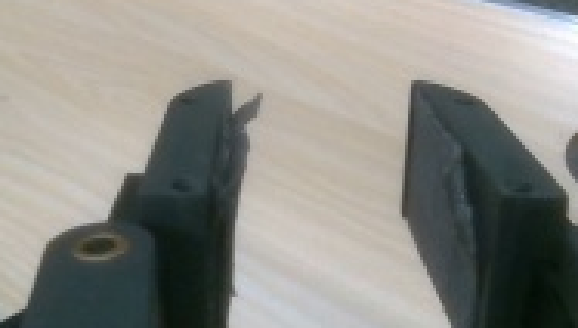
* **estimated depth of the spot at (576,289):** 7.2 centimeters
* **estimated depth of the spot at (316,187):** 36.6 centimeters
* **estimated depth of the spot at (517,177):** 8.0 centimeters
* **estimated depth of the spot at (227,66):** 42.9 centimeters
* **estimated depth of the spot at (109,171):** 39.5 centimeters
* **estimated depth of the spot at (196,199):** 7.5 centimeters
